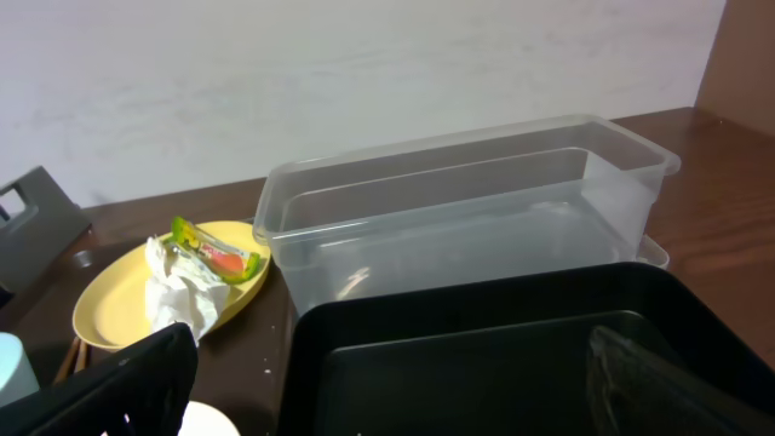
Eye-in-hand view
(1) Suppose the picture is shown in a mirror. Does the yellow plate @ (112, 325) then appear on the right? Format: JSON
Solution: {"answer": "yes"}
(2) Starting from the centre of the picture, which direction leads away from the white napkin @ (187, 292), right or left? Format: JSON
Solution: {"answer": "right"}
(3) Poking the white napkin @ (187, 292) so it moves toward the image's vertical centre line: right or left side? Format: JSON
Solution: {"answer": "left"}
